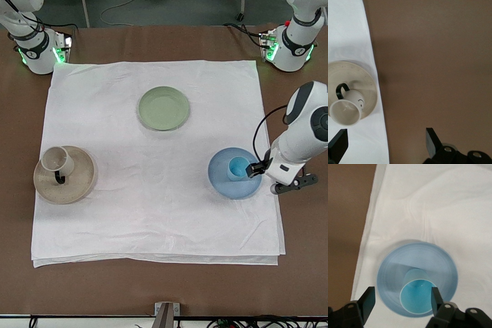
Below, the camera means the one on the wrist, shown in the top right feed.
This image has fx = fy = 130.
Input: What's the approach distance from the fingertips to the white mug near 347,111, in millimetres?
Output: 316 millimetres
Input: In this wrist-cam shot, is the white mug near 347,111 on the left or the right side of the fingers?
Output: left
